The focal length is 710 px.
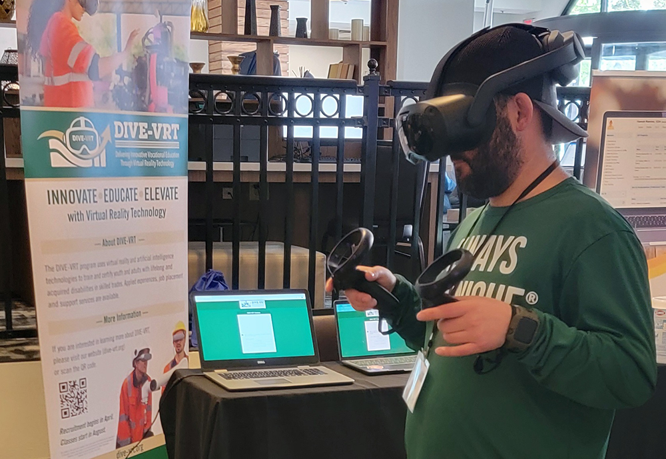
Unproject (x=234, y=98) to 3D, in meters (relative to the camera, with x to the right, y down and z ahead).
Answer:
(-0.38, -0.50, 2.72)

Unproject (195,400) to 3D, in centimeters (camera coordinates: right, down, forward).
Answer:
(-40, 49, 205)

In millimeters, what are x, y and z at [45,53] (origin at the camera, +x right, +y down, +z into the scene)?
(-771, -471, 1908)

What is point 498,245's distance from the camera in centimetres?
118

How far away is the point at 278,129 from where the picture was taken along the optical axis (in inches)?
222

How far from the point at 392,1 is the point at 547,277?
18.6ft

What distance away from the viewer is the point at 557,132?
118cm

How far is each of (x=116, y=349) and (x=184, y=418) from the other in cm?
29

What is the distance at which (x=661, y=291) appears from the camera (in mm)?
2457

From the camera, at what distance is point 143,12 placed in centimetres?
213

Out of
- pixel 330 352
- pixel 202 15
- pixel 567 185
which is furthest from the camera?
pixel 202 15

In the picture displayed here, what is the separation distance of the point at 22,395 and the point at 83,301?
36.1 inches

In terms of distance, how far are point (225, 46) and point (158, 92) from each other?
5.80 meters

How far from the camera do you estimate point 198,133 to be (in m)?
4.39

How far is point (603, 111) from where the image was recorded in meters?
2.42

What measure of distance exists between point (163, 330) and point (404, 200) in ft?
6.15

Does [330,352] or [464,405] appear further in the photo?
[330,352]

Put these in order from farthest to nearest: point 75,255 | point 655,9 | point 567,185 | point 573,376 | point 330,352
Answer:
point 655,9
point 330,352
point 75,255
point 567,185
point 573,376

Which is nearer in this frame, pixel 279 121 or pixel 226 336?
pixel 226 336

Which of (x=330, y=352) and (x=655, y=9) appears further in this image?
(x=655, y=9)

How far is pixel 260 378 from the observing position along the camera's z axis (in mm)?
2100

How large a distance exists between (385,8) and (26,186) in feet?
16.4

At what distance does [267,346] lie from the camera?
231 centimetres
